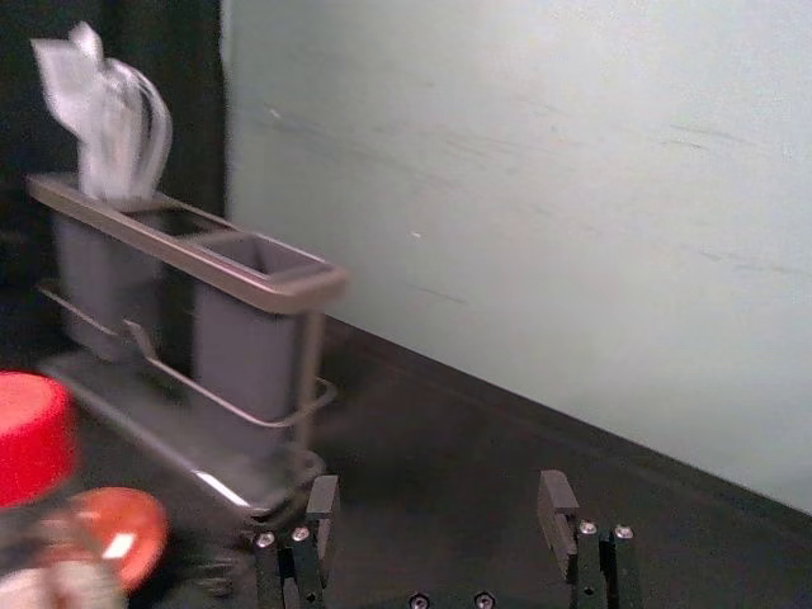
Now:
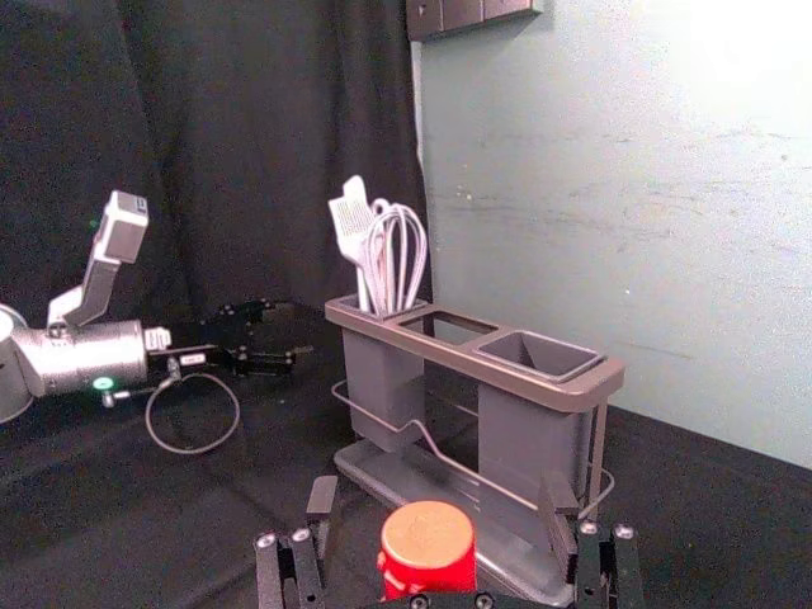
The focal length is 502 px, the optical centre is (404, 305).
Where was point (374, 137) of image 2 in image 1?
[169, 19]
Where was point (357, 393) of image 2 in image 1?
[68, 290]
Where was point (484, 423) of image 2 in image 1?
[203, 326]
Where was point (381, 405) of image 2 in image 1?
[97, 305]
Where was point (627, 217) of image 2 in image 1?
[423, 161]
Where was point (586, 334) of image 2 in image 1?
[375, 272]
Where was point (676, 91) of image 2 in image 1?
[479, 45]
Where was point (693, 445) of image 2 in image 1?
[436, 373]
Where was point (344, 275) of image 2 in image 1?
hidden
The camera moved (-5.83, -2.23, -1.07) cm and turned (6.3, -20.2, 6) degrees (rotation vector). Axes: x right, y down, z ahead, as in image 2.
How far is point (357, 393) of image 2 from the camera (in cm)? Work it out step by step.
Same point in image 1: (68, 290)
Lens distortion: small
With the camera's turn undone = (68, 290) rotated by (-6.3, 20.2, -6) degrees = (284, 366)
Disparity in x = 284 - 357 = -73 px
Pixels from centre = 284 - 404 = -120 px
Depth = (focal length · move right - pixels from centre · move ahead) / disparity = (502 · (-5.83) - (-120) · (-1.07)) / (-73) = (-2926.66 - 128.4) / (-73) = -3055.06 / (-73) = 41.9 cm
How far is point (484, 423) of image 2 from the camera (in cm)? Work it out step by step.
Same point in image 1: (203, 326)
Lens distortion: small
With the camera's turn undone = (203, 326) rotated by (-6.3, 20.2, -6) degrees = (394, 390)
Disparity in x = 394 - 484 = -90 px
Pixels from centre = 394 - 404 = -10 px
Depth = (focal length · move right - pixels from centre · move ahead) / disparity = (502 · (-5.83) - (-10) · (-1.07)) / (-90) = (-2926.66 - 10.7) / (-90) = -2937.36 / (-90) = 32.6 cm
